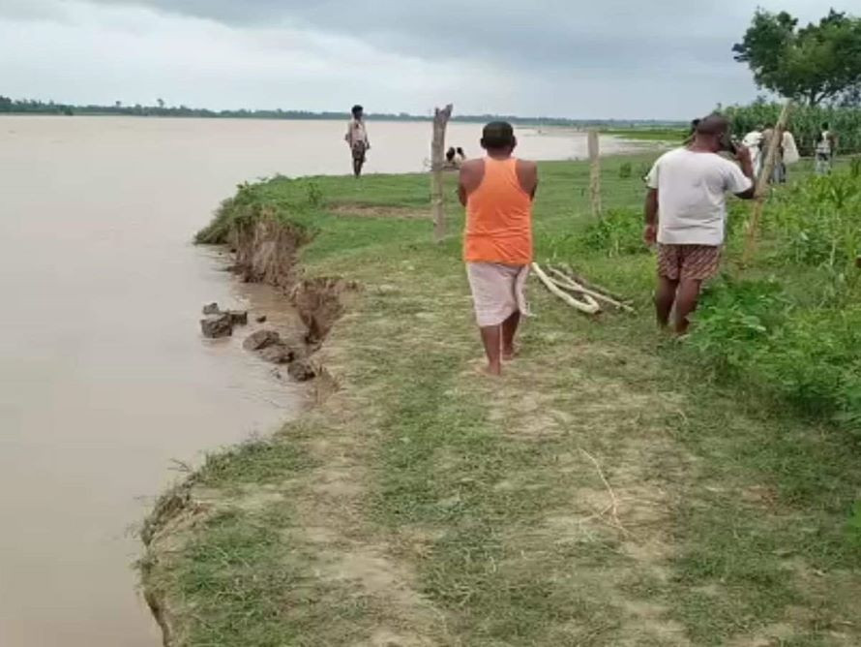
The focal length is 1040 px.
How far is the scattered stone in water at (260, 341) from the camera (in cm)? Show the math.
Edge pixels: (243, 347), (279, 334)
True size: about 36.7 cm
Size in pixels = sqrt((279 - 243)^2 + (347 - 334)^2) = 38 px
Depth = focal length * true size / size in pixels = 1040 * 36.7 / 38 = 1004.4 cm
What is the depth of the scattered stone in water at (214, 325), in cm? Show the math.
Edge pixels: (199, 325), (233, 325)
True size: about 34.0 cm
Size in pixels = 233 - 199 = 34 px
Depth = focal length * true size / size in pixels = 1040 * 34.0 / 34 = 1040.0 cm
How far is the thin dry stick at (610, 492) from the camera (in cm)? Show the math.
Edge pixels: (589, 452), (626, 533)
True size: about 37.0 cm
Size in pixels = sqrt((626 - 589)^2 + (533 - 452)^2) = 89 px
Depth = focal length * true size / size in pixels = 1040 * 37.0 / 89 = 432.4 cm
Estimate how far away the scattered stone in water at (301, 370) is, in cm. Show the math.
Edge pixels: (286, 370), (316, 370)
True size: about 24.1 cm
Size in pixels = 316 - 286 = 30 px
Depth = focal length * true size / size in pixels = 1040 * 24.1 / 30 = 835.5 cm
